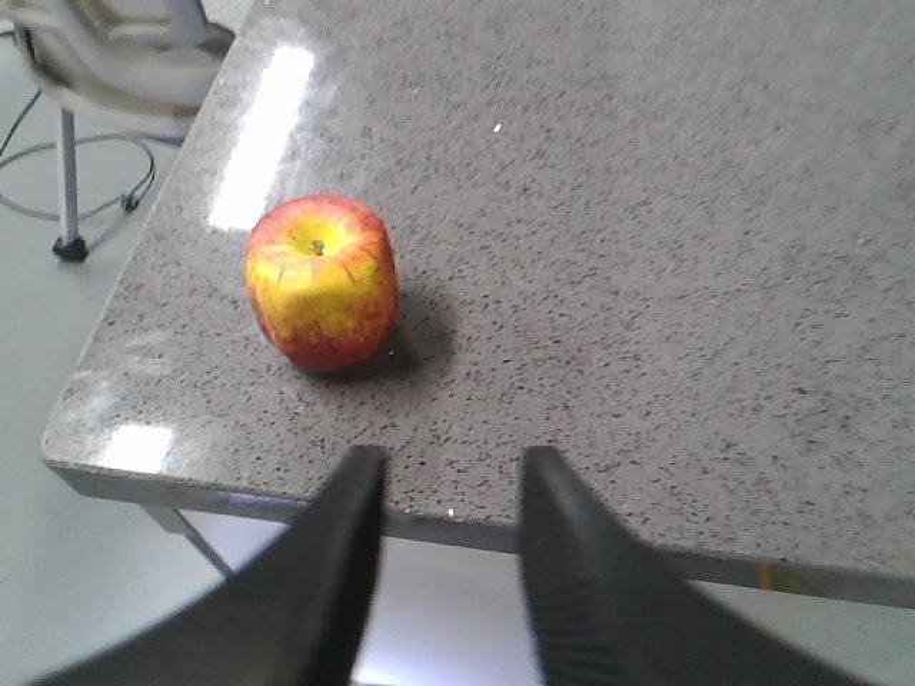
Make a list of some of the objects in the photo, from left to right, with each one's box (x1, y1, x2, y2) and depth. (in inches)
gray plastic chair: [0, 0, 233, 262]; 33.9 in
red yellow apple: [246, 194, 399, 370]; 11.6 in

